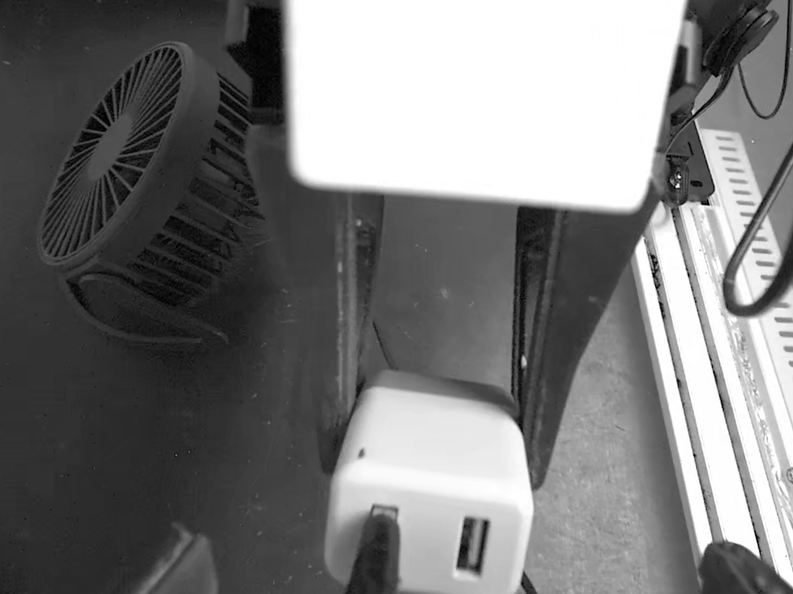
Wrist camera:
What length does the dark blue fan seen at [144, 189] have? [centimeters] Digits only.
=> 16.6
